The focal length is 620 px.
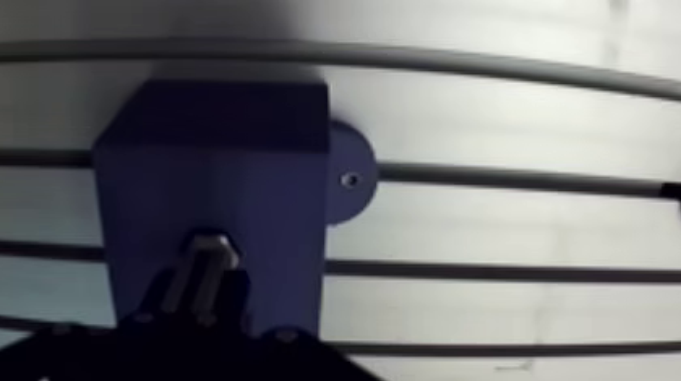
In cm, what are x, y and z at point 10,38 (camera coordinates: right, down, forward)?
(-13.9, -6.6, 23.1)

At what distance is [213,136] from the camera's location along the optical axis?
0.19 metres

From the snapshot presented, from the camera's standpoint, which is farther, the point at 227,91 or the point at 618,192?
the point at 618,192

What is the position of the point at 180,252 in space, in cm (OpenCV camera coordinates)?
(-5.2, 2.0, 19.7)

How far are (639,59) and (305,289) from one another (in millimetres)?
172

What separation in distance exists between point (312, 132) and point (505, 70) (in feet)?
0.32

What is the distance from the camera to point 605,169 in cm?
26.7

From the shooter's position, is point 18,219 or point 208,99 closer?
point 208,99

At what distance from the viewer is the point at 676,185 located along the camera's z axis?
279 millimetres

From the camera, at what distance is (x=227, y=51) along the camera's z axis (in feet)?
0.80

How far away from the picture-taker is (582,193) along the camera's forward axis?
0.27 metres

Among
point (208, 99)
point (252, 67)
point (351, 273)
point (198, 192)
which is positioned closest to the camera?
point (198, 192)

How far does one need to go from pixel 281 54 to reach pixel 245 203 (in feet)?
0.26

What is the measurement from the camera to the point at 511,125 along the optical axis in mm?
257

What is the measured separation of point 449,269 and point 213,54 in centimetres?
14.9

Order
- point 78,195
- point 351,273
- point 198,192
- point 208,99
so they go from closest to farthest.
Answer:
point 198,192, point 208,99, point 78,195, point 351,273

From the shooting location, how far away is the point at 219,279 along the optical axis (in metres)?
0.16

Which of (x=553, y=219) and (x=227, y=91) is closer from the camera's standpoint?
(x=227, y=91)

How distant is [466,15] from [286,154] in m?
0.10

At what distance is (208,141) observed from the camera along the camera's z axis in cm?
19.0

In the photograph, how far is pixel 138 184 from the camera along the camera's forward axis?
0.19 m

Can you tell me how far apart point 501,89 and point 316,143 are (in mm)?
97

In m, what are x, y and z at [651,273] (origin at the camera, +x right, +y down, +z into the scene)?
(0.166, 0.042, 0.300)
